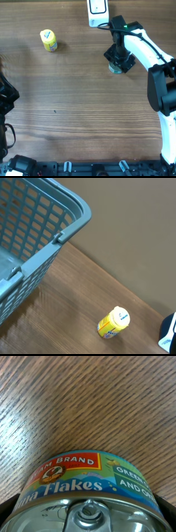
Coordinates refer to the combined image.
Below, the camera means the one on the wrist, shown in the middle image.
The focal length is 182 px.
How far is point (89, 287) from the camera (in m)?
0.639
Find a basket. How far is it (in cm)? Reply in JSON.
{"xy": [68, 228], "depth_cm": 29.5}
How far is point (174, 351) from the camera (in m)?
0.091
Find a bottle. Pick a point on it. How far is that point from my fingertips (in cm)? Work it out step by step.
Where the fingertips would meet: pixel (78, 342), depth ≈ 9.5 cm
Bottle: pixel (113, 324), depth ≈ 47.6 cm
Forward = object depth - fingertip depth = 47.6 - 9.5 = 38.1 cm
Right of the fingertips ≈ 8.9 cm
Down from the fingertips ≈ 8.5 cm
Distance = sqrt(forward^2 + right^2 + down^2) = sqrt(38.1^2 + 8.9^2 + 8.5^2) = 40.0 cm
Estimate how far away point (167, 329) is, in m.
0.593
